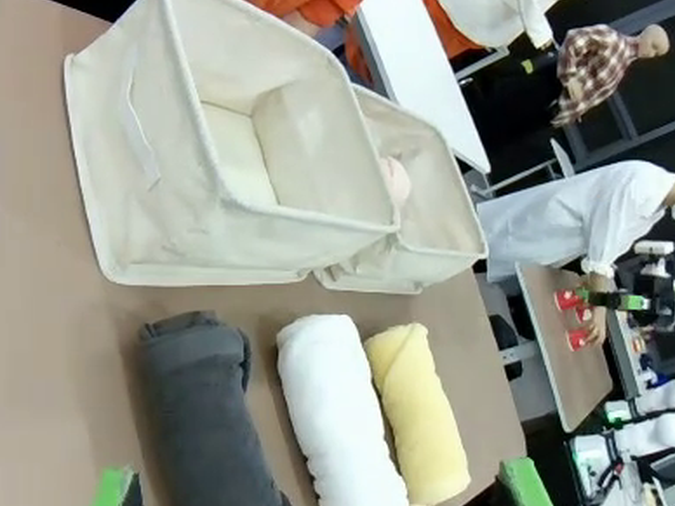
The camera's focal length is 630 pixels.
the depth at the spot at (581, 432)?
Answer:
196.2 centimetres
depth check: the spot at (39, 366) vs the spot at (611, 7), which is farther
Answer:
the spot at (611, 7)
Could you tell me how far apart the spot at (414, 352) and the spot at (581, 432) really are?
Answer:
151.8 centimetres
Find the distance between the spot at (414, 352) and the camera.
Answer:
72.5 centimetres
